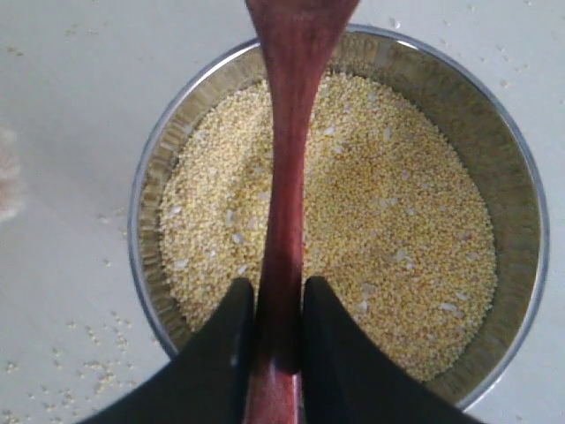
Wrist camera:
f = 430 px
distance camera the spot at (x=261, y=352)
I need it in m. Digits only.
0.099
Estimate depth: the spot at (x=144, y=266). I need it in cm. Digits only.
14.3
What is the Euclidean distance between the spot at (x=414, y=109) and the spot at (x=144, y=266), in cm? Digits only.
11.4
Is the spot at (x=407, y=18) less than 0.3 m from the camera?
Yes.
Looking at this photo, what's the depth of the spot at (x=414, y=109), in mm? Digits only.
168
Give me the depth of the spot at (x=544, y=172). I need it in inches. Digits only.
8.5
